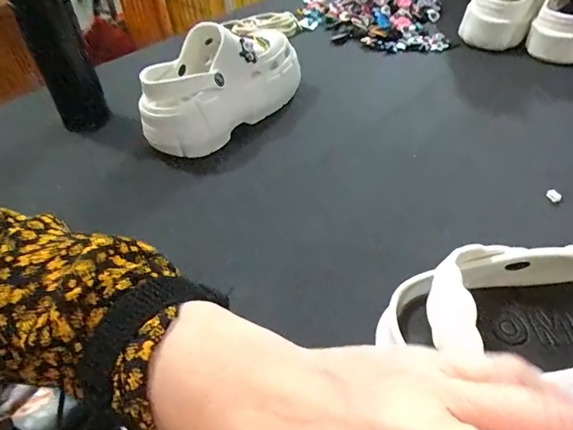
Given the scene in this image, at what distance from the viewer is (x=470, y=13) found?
0.708m

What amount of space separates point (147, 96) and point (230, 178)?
0.148 m

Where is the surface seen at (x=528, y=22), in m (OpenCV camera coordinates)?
(0.377, -0.301, 0.688)

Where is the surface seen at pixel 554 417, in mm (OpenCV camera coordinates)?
(79, 60, 130)

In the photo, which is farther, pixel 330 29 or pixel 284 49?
pixel 330 29

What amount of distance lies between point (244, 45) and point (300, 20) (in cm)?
33.5

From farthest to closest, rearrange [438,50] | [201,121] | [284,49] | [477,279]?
[438,50] > [284,49] > [201,121] > [477,279]

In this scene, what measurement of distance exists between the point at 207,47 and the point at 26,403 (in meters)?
0.591

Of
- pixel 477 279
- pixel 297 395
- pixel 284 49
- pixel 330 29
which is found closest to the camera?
pixel 297 395

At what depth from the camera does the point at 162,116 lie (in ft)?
1.691

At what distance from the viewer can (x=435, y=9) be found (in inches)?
32.91

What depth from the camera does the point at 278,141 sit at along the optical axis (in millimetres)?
583

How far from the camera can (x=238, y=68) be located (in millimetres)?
542

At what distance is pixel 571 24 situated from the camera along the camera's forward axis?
0.634 meters

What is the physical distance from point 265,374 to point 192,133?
0.427 m

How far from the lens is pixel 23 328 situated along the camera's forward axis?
0.663ft

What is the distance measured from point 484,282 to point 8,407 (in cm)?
69.0

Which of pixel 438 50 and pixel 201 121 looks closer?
pixel 201 121

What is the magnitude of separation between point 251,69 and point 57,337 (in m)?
0.439

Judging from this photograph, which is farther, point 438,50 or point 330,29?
point 330,29

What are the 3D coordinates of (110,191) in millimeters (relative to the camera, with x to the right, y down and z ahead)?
(-228, -31, 573)

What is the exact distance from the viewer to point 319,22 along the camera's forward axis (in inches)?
33.06

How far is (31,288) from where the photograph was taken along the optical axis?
21.0cm
